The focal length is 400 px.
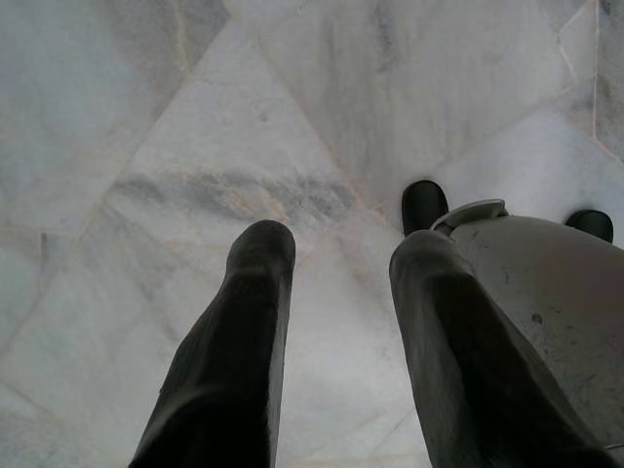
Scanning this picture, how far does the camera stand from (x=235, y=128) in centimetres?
62.0

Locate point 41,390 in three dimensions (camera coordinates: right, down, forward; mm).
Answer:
(-495, 279, 712)

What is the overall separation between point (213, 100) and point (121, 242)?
0.917 feet

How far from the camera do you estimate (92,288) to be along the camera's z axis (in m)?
0.676

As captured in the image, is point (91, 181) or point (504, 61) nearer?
point (504, 61)

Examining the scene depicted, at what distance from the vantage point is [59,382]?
0.708m

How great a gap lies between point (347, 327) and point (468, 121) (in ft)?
1.232

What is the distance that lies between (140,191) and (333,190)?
12.39 inches

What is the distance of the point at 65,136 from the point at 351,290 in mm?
527

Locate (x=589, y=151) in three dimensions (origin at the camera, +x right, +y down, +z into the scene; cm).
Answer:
(41.7, -12.8, 59.8)

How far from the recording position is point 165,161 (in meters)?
0.634

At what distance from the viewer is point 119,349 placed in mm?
692

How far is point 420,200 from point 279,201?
219 mm

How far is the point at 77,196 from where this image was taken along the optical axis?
0.652m

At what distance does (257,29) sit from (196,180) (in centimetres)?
25.0

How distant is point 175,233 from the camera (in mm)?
652

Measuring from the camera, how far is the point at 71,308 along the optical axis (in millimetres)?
684

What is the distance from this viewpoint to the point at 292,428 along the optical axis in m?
0.687

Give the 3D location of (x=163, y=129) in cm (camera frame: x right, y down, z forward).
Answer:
(-24.2, -16.9, 62.6)

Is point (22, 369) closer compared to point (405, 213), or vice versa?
point (405, 213)
